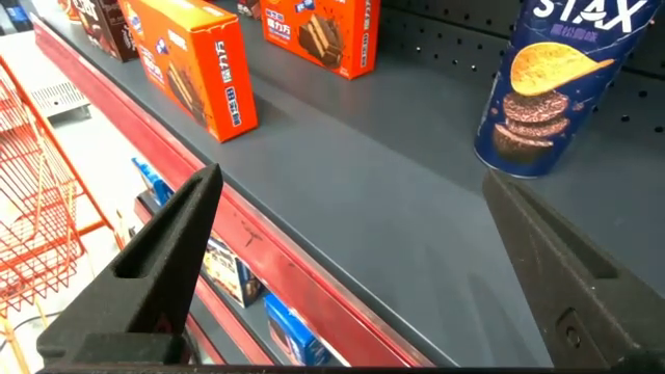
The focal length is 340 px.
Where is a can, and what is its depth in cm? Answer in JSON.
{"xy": [576, 35], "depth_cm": 19.9}
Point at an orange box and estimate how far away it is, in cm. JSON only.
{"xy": [326, 29], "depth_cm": 39.6}
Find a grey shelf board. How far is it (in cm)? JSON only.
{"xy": [356, 167], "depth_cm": 30.5}
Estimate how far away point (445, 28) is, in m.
0.411
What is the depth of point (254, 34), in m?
0.499
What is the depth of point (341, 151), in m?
0.319
